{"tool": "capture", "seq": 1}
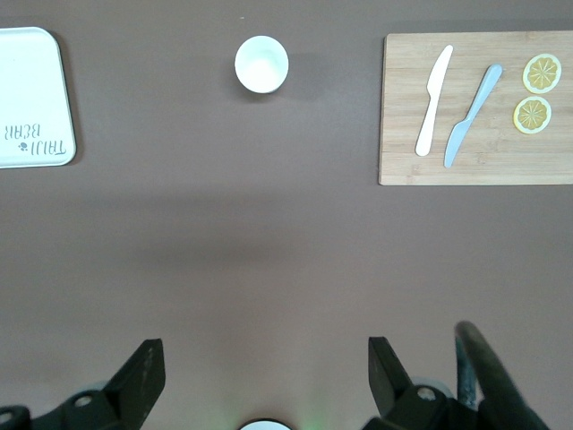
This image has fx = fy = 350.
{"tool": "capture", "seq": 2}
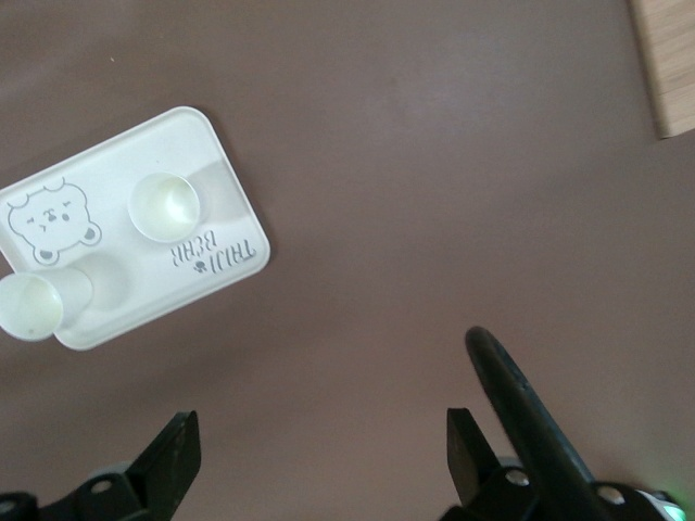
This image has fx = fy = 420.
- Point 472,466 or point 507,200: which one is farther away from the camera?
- Point 507,200.
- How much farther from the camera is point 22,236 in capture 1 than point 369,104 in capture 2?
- 4.6 inches.
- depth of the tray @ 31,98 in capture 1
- About 22.9 inches.
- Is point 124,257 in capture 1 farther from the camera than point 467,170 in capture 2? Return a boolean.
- True
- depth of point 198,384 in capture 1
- About 26.9 inches.
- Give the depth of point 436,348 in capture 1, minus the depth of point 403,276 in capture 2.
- 3.8 inches.
